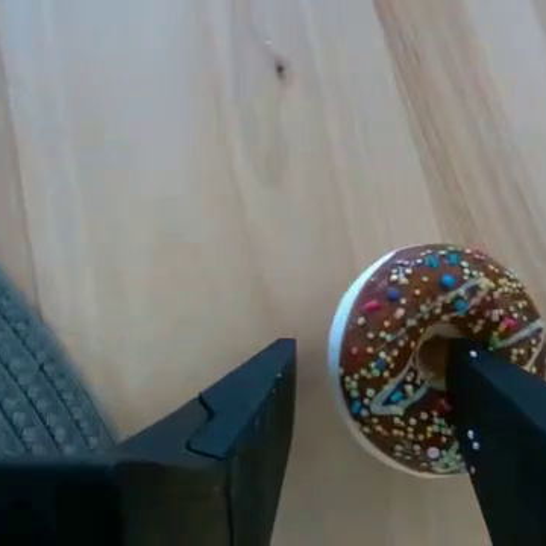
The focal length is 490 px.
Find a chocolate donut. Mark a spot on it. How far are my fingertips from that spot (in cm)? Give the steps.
Where the fingertips would meet: at (372, 363), depth ~ 11.0 cm
Chocolate donut: at (436, 293), depth ~ 9.9 cm
Ahead = object depth - fingertip depth = 9.9 - 11.0 = -1.1 cm
Right of the fingertips ~ 1.2 cm
Down from the fingertips ~ -1.6 cm
Straight-line distance = sqrt(ahead**2 + right**2 + down**2) = sqrt((-1.1)**2 + 1.2**2 + (-1.6)**2) = 2.3 cm
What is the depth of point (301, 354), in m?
0.110
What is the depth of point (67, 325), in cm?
10.4
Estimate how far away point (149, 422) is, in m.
0.103
